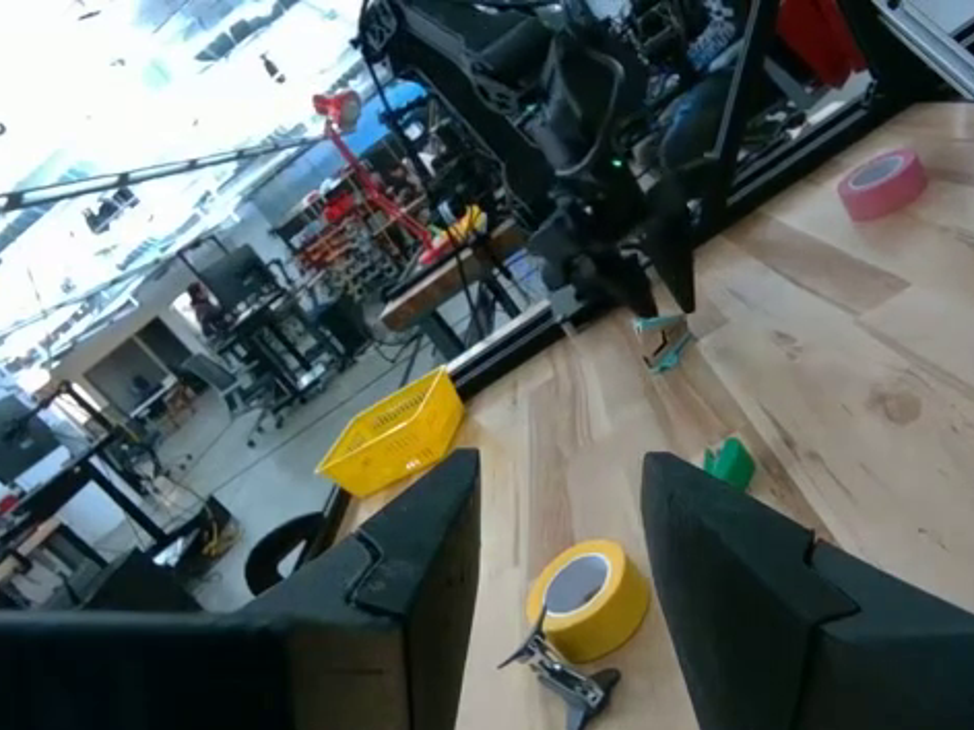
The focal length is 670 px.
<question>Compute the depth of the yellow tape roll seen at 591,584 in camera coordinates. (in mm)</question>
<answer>349 mm</answer>
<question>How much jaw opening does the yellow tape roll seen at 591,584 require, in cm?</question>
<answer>5.6 cm</answer>
